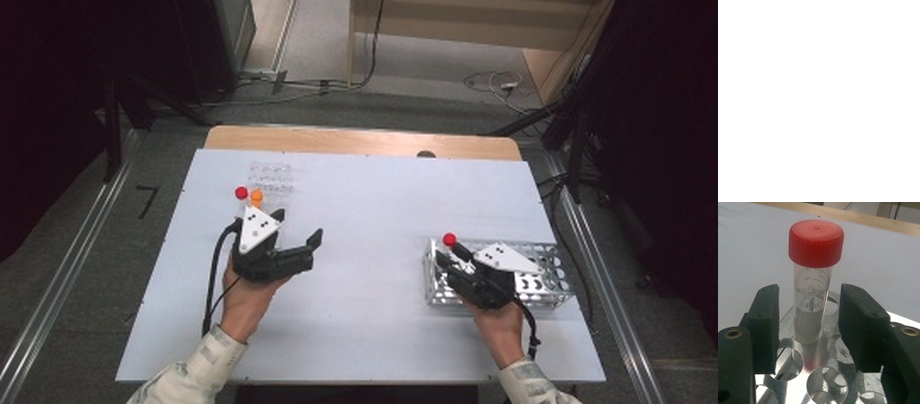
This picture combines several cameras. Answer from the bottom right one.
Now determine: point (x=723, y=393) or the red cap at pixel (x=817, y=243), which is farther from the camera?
The farther one is the red cap at pixel (x=817, y=243).

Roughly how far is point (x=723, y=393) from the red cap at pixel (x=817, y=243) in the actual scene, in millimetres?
54 millimetres or so.

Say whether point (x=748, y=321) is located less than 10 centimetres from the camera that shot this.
yes

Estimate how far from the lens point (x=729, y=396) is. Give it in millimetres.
It's roughly 46 millimetres from the lens.

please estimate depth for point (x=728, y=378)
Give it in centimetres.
Approximately 5.0 centimetres.

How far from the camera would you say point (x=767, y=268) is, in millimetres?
274 millimetres or so.

